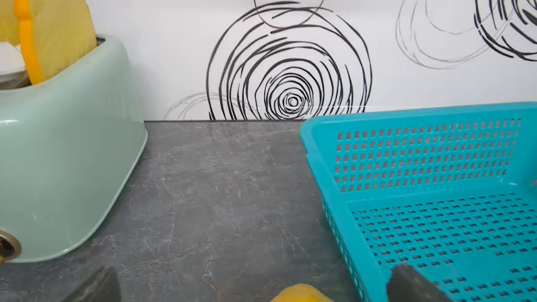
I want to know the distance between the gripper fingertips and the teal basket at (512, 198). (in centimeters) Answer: The gap is 44.3 cm.
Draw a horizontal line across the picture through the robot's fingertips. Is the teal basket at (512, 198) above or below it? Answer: The teal basket at (512, 198) appears above the robot's fingertips in the picture.
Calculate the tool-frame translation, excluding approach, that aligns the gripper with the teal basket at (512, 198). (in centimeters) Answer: Go 34.0 cm right and 17.2 cm down.
